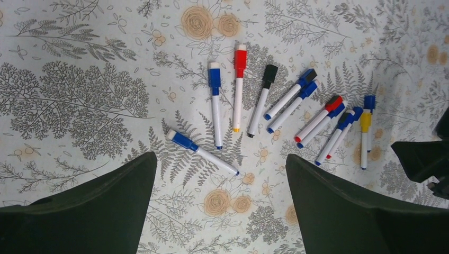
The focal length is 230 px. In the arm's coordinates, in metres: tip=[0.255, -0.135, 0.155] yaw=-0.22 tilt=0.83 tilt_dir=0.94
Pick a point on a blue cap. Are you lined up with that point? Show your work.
Blue cap: pixel (309, 88)
Going straight down, the gripper lands at: (178, 131)
Offset right in the image: about 0.196 m
Offset up in the image: about 0.055 m
Image right, in the arm's axes = (cos(yaw), sin(yaw)) = (cos(-0.22), sin(-0.22)) = (0.976, -0.218)
Image up, in the arm's axes = (-sin(yaw), cos(yaw)) = (0.218, 0.976)
Move = offset right * image right + offset up * image up = 0.196 * (0.976, -0.218) + 0.055 * (0.218, 0.976) = (0.203, 0.011) m
New position = tip + move = (0.255, -0.135) + (0.203, 0.011) = (0.458, -0.124) m
Length of the move = sqrt(0.203^2 + 0.011^2) = 0.203 m
Lined up (within 0.02 m)? 0.203 >= 0.02, so no
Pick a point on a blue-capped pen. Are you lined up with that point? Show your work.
Blue-capped pen: pixel (173, 136)
Going straight down, the gripper lands at: (178, 131)
Offset right in the image: about -0.006 m
Offset up in the image: about -0.005 m
Image right, in the arm's axes = (cos(yaw), sin(yaw)) = (cos(-0.22), sin(-0.22)) = (0.976, -0.218)
Image up, in the arm's axes = (-sin(yaw), cos(yaw)) = (0.218, 0.976)
Move = offset right * image right + offset up * image up = -0.006 * (0.976, -0.218) + (-0.005) * (0.218, 0.976) = (-0.007, -0.004) m
New position = tip + move = (0.255, -0.135) + (-0.007, -0.004) = (0.248, -0.139) m
Length of the move = sqrt((-0.007)^2 + (-0.004)^2) = 0.008 m
Lined up (within 0.02 m)? 0.008 < 0.02, so yes
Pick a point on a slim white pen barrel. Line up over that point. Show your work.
Slim white pen barrel: pixel (201, 152)
Going straight down, the gripper lands at: (178, 131)
Offset right in the image: about 0.029 m
Offset up in the image: about -0.028 m
Image right, in the arm's axes = (cos(yaw), sin(yaw)) = (cos(-0.22), sin(-0.22)) = (0.976, -0.218)
Image up, in the arm's axes = (-sin(yaw), cos(yaw)) = (0.218, 0.976)
Move = offset right * image right + offset up * image up = 0.029 * (0.976, -0.218) + (-0.028) * (0.218, 0.976) = (0.022, -0.034) m
New position = tip + move = (0.255, -0.135) + (0.022, -0.034) = (0.277, -0.169) m
Length of the move = sqrt(0.022^2 + (-0.034)^2) = 0.040 m
Already lined up (within 0.02 m)? 0.040 >= 0.02, so no
